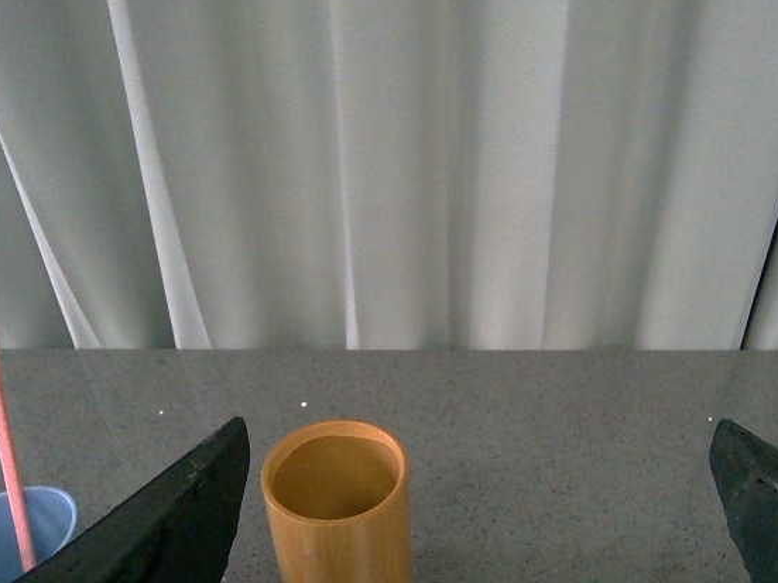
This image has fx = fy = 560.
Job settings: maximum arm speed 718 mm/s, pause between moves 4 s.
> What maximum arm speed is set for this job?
718 mm/s
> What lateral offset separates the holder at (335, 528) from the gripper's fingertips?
Left: 2.0in
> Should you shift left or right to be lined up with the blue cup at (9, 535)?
Left
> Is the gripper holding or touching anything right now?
No, there is nothing between its fingers that it appears to be holding.
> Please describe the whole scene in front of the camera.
A speckled dark grey surface stands in front of a pale grey curtain with vertical folds. An orange-brown, bamboo-like cylinder with an open top is near the front, and a blue cup with a pink stick in it is partly visible at the left edge. Two dark gripper fingers reach in from the lower left and the right.
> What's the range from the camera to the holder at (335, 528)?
10.9in
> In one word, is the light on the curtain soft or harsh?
Soft
